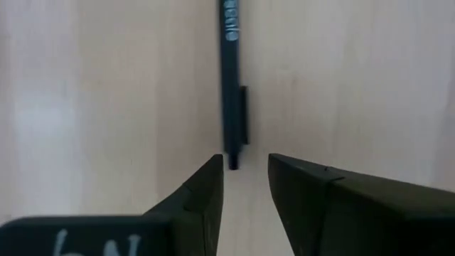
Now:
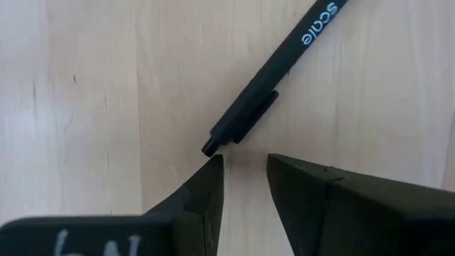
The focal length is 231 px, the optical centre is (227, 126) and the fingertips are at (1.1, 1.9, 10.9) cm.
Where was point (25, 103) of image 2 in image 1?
[48, 103]
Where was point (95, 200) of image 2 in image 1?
[112, 199]
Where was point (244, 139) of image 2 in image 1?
[252, 138]
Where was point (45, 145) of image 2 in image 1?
[65, 144]
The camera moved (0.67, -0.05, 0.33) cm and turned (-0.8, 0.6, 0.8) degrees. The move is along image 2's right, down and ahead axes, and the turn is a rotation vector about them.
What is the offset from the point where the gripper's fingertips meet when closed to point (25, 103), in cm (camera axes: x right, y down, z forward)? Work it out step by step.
In image 1: (48, 103)
Lens distortion: small
Corrected for the turn = (48, 103) rotated by (0.8, -0.6, -0.8) degrees = (44, 102)
Disparity in x = 44 − 25 = 19 px
Pixels from centre = 44 − 227 = -183 px
Depth = (focal length × move right − pixels from centre × move ahead) ÷ disparity = (231 × 0.67 − (-183) × 0.33) ÷ 19 = (154.77 − (-60.39)) ÷ 19 = 215.16 ÷ 19 = 11.3 cm
Right of the camera = (x − centre x) × depth ÷ focal length = (25 − 227) × 11.3 ÷ 231 = -9.9 cm
Down from the camera = (y − centre y) × depth ÷ focal length = (103 − 126) × 11.3 ÷ 231 = -1.1 cm
From the fingertips = (right, down, depth) − fingertips = (-9.9, -1.1, 11.3) − (1.1, 1.9, 10.9) = (-11.0, -3.0, 0.4) cm
Would closing now pinch that exact spot? no
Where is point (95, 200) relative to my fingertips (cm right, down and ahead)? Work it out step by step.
In image 1: (112, 199)
Lens distortion: small
Corrected for the turn = (112, 199) rotated by (0.8, -0.6, -0.8) degrees = (110, 197)
Disparity in x = 110 − 95 = 15 px
Pixels from centre = 110 − 227 = -117 px
Depth = (focal length × move right − pixels from centre × move ahead) ÷ disparity = (231 × 0.67 − (-117) × 0.33) ÷ 15 = (154.77 − (-38.61)) ÷ 15 = 193.38 ÷ 15 = 12.9 cm
Right of the camera = (x − centre x) × depth ÷ focal length = (95 − 227) × 12.9 ÷ 231 = -7.4 cm
Down from the camera = (y − centre y) × depth ÷ focal length = (200 − 126) × 12.9 ÷ 231 = 4.1 cm
From the fingertips = (right, down, depth) − fingertips = (-7.4, 4.1, 12.9) − (1.1, 1.9, 10.9) = (-8.5, 2.2, 2.0) cm
Would closing now pinch that exact spot? no
